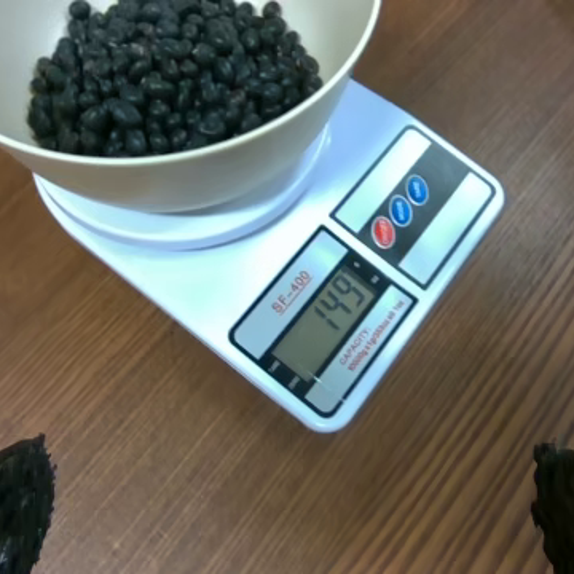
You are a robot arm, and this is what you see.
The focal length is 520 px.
How far forward must the end effector still travel before its fingertips draw level with the white scale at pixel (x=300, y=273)? Roughly is fine.

about 138 mm

The gripper tips — how far from the display at pixel (x=326, y=321)? Roughly is fine.

about 132 mm

